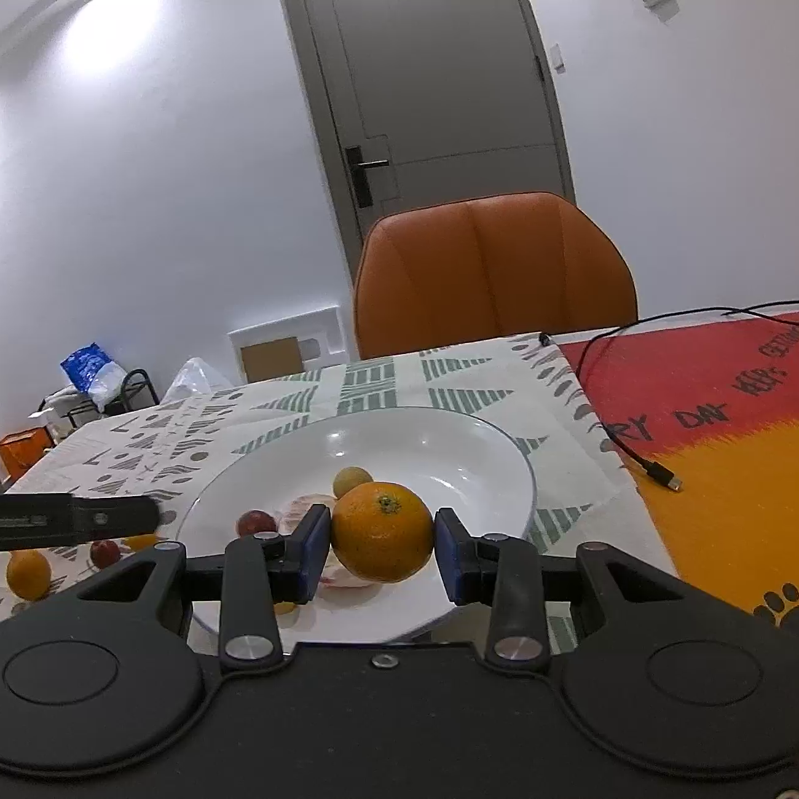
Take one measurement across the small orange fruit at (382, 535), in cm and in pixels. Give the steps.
Actual size ≈ 2.8 cm
Edges: (382, 482), (382, 582)
Size in the image = 582 - 482 = 100 px
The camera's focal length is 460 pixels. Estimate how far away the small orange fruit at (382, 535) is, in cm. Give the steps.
Distance from the camera = focal length · actual size / size in the image = 460 · 2.8 / 100 = 12.9 cm
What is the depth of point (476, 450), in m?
0.277
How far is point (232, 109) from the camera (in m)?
1.400
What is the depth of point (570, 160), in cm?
141.8
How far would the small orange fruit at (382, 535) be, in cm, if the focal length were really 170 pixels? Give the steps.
Distance from the camera = focal length · actual size / size in the image = 170 · 2.8 / 100 = 4.8 cm
